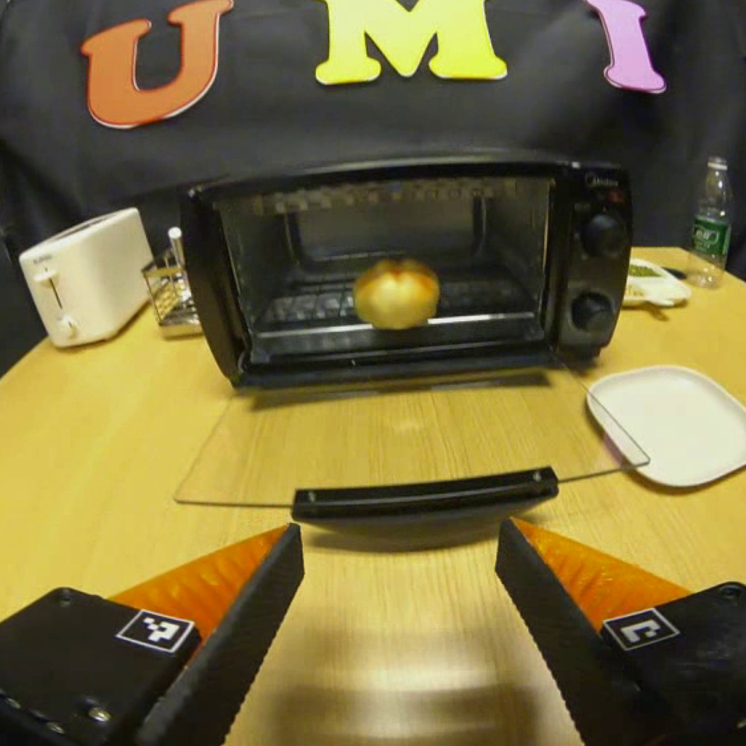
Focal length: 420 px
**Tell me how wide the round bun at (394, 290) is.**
The real width of the round bun at (394, 290) is roughly 64 millimetres.

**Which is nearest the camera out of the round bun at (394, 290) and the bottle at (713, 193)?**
Looking at the round bun at (394, 290) and the bottle at (713, 193), the camera sits closer to the round bun.

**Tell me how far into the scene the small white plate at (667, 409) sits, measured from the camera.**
The small white plate at (667, 409) appears at a camera distance of 280 millimetres.

